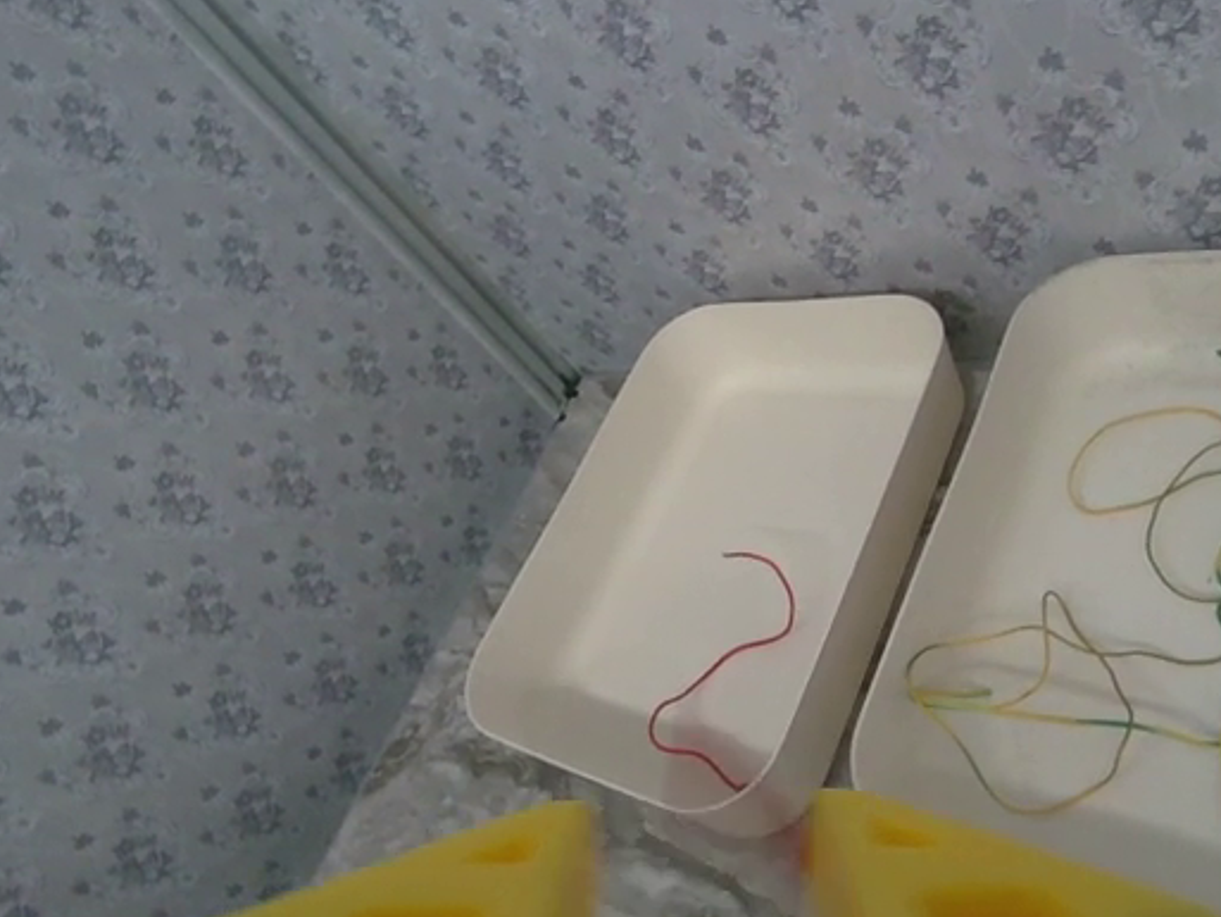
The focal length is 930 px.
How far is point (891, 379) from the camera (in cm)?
67.1
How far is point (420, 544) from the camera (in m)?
0.850
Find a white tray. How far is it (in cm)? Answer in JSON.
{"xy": [784, 432], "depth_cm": 71.4}
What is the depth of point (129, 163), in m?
0.648
